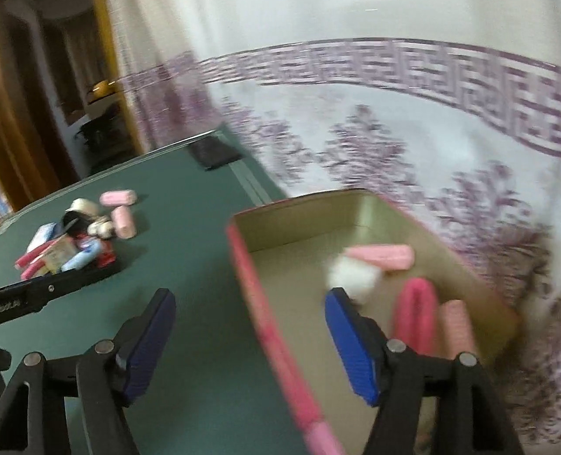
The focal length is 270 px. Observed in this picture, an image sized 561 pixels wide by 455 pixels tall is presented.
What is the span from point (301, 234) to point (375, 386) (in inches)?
10.30

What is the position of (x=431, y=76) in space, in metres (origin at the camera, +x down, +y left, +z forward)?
(-0.114, -0.121, 0.162)

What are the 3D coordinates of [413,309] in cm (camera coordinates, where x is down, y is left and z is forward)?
(7.4, -12.1, 21.4)

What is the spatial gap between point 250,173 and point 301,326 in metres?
0.319

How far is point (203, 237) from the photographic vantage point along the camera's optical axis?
1.159 ft

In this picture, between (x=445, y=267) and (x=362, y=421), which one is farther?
(x=445, y=267)

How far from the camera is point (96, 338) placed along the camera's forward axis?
0.760 ft

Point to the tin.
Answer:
(255, 278)

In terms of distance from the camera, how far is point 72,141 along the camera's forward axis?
7.295ft

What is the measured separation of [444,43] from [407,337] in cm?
22.7

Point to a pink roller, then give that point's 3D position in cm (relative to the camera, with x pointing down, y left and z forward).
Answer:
[382,255], at (2.9, -10.5, 26.3)

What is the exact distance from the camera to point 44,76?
1664 millimetres

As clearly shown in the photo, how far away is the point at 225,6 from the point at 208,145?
33.9cm

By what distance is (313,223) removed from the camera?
320mm

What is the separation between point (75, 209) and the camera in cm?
37.2

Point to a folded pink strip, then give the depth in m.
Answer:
(415, 318), 0.207 m

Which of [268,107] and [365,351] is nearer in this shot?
[365,351]

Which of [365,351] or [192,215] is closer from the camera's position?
[365,351]

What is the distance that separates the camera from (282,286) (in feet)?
0.902

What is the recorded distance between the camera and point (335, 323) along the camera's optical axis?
104 mm
